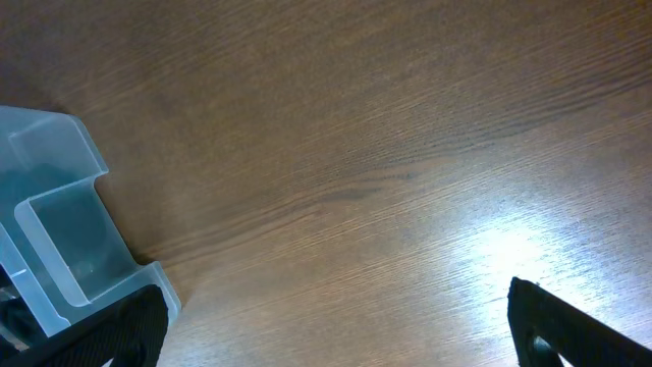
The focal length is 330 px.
What's the distance to the surface at (71, 333) from the camera position?
(a) 13.4 centimetres
(b) 6.6 centimetres
Answer: b
camera to the surface at (392, 150) distance pls
(a) 31.0 centimetres
(b) 64.7 centimetres
Answer: a
I'd like the distance from the camera to the surface at (612, 17).
(a) 15.1 centimetres
(b) 27.8 centimetres
Answer: b
Tell me how far it is between the surface at (497, 119) and the surface at (324, 338).
(a) 45.3 centimetres
(b) 27.9 centimetres
Answer: b
How far would I have to move to get from the surface at (392, 150) to the surface at (97, 125) in a straight line?
(a) 44.3 centimetres
(b) 18.8 centimetres
(c) 28.9 centimetres
Answer: c
What's the range from the camera to the surface at (97, 125)?
(a) 45.6 centimetres
(b) 64.4 centimetres
(c) 32.2 centimetres
(d) 90.9 centimetres
Answer: c
Depth reading at the surface at (324, 338)?
(a) 35.1 centimetres
(b) 19.1 centimetres
(c) 5.6 centimetres
(d) 10.4 centimetres
Answer: a
How much distance separates the camera from the surface at (497, 119)?
(a) 125.5 centimetres
(b) 61.3 centimetres
(c) 29.9 centimetres
(d) 14.6 centimetres
Answer: c
